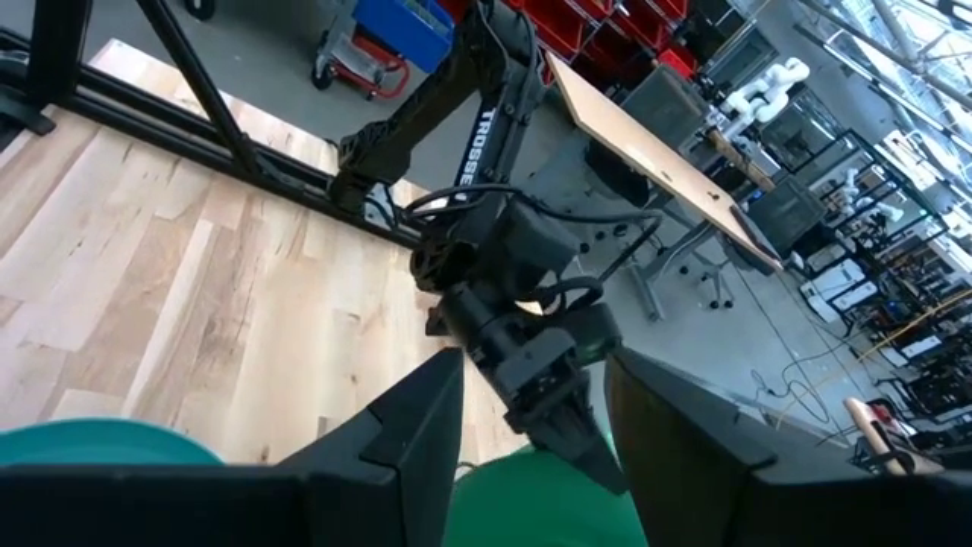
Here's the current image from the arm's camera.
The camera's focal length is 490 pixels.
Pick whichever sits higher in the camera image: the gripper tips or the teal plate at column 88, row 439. the gripper tips
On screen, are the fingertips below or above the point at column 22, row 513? above
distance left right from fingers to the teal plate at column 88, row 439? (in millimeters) left 329 millimetres
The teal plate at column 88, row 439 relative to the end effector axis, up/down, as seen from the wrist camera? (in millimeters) down 201 millimetres
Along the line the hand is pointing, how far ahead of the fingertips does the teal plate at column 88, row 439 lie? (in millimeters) ~218 millimetres
